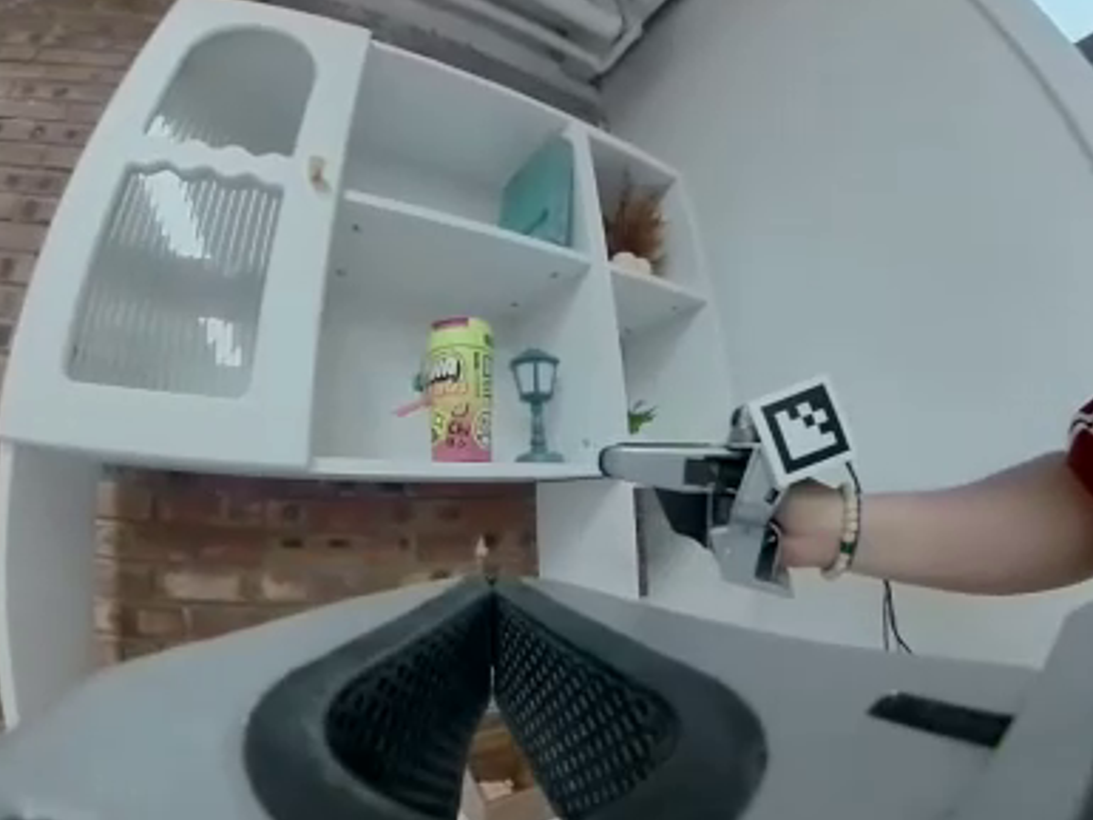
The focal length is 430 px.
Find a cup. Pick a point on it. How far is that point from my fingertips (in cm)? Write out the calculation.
Where the fingertips would meet: at (520, 567), depth ≈ 11.0 cm
Cup: at (455, 392), depth ≈ 48.8 cm
Ahead = object depth − fingertip depth = 48.8 − 11.0 = 37.8 cm
Right of the fingertips ≈ -4.9 cm
Down from the fingertips ≈ -2.8 cm
Total distance = √(ahead² + right² + down²) = √(37.8² + (-4.9)² + (-2.8)²) = 38.2 cm
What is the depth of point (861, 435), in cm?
64.9
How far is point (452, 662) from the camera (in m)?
0.09
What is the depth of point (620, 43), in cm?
111.6
